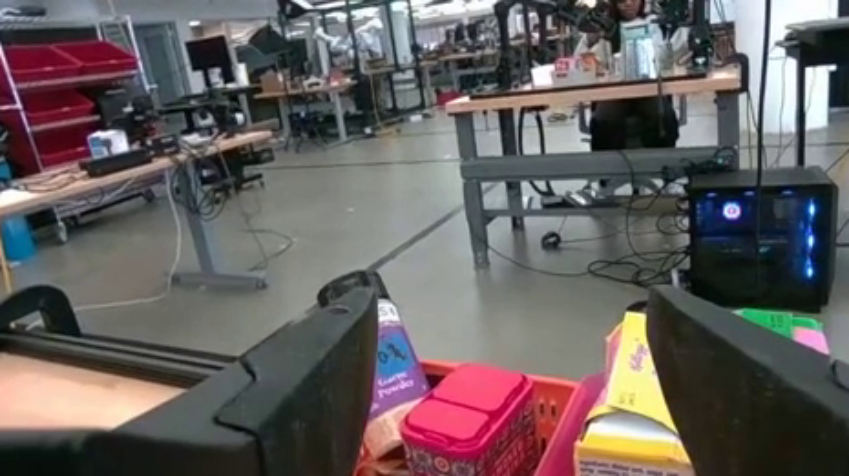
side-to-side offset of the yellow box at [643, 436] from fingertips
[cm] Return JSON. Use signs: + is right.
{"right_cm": 5.0}
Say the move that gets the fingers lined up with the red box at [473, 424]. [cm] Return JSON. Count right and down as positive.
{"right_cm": -0.2, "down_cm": 13.4}
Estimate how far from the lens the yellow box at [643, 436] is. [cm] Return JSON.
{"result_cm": 18.7}
